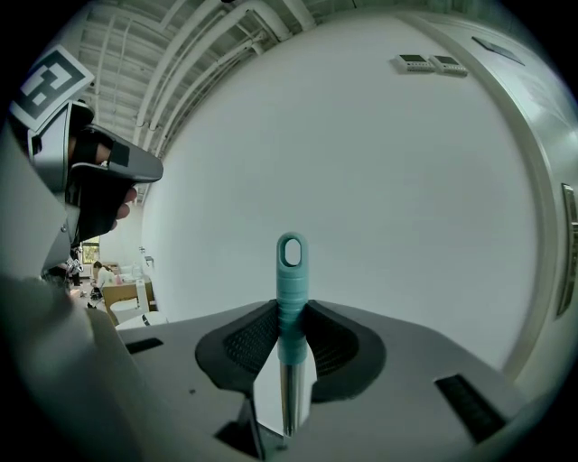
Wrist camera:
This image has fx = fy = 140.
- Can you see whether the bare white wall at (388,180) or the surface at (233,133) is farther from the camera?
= surface at (233,133)
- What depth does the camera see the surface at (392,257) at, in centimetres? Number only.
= 19.3
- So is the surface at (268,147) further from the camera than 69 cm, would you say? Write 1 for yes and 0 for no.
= 0
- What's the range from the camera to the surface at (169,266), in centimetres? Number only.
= 77.5
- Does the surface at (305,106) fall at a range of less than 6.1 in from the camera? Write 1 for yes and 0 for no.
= 0
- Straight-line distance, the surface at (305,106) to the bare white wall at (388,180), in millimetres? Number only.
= 302
